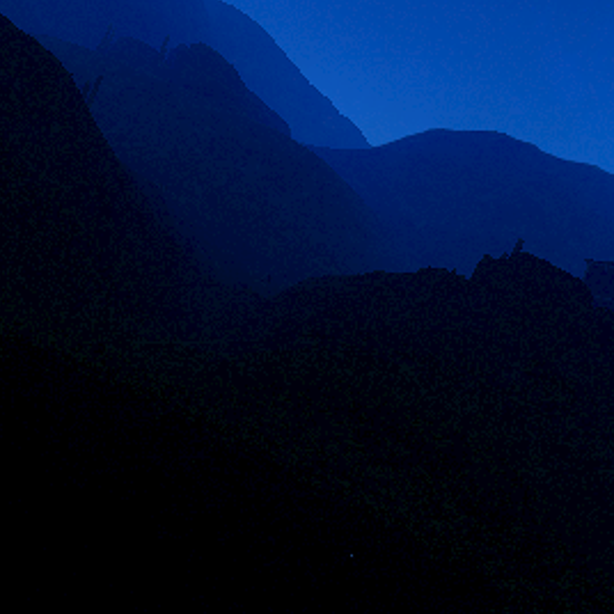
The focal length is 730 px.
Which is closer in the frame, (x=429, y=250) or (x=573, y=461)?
(x=573, y=461)

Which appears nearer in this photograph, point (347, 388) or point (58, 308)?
point (347, 388)

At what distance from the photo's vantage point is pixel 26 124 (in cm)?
2568

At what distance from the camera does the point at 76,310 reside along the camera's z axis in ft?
79.4

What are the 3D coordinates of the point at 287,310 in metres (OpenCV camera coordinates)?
(-1.03, 0.10, 33.86)

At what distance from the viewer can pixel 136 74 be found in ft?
207

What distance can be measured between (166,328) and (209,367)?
7.18 meters

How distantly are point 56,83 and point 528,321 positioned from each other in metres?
20.4

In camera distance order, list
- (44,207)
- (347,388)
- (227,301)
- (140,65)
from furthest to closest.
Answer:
(140,65)
(227,301)
(44,207)
(347,388)

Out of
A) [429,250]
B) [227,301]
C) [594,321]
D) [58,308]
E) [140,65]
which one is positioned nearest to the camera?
[58,308]

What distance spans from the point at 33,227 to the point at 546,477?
17253 millimetres

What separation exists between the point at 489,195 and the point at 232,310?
54.6 metres

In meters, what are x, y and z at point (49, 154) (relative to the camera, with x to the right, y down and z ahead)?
(-9.73, -5.73, 26.13)

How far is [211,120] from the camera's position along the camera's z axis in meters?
62.3

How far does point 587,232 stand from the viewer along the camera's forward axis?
8312cm

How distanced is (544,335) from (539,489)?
8493mm

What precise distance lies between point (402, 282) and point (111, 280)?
12.8m

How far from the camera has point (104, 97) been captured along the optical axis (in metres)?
59.6

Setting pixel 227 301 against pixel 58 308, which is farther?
pixel 227 301

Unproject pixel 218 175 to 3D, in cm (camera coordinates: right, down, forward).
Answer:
(-728, -1079, 5919)

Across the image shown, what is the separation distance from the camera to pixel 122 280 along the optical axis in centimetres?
2743

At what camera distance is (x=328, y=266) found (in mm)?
59419

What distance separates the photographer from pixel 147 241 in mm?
31519
